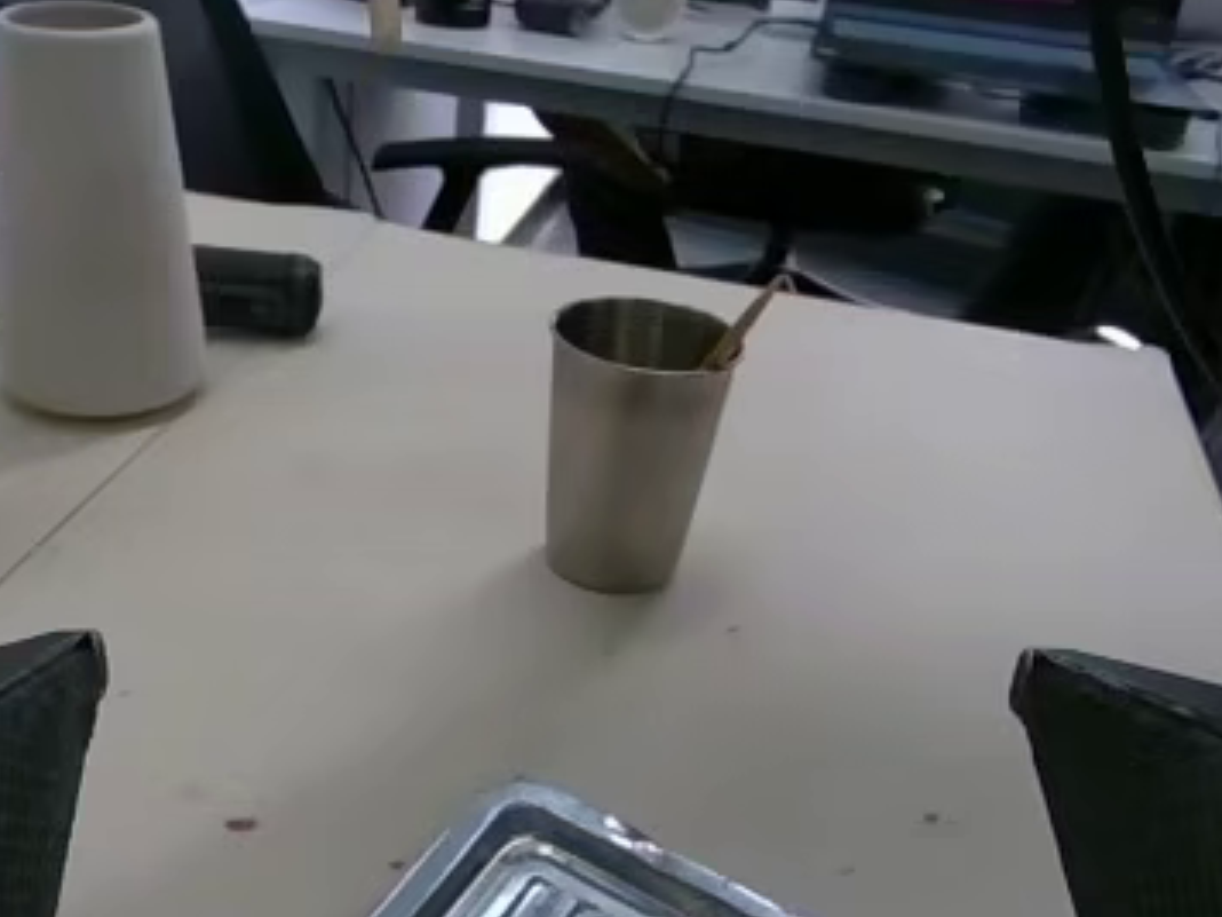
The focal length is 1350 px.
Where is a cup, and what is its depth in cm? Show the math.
Pixel: (633, 420)
Opposite edges: (632, 593), (643, 301)
Apparent size = √((643 - 632)² + (593 - 301)²) = 292 px
Physical size ≈ 9.7 cm
Depth = focal length · physical size / apparent size = 1350 · 9.7 / 292 = 44.8 cm
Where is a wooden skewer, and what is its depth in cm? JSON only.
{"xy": [725, 352], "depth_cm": 41.5}
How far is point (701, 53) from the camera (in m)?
1.325
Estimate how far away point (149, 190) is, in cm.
49.9
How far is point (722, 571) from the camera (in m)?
0.466
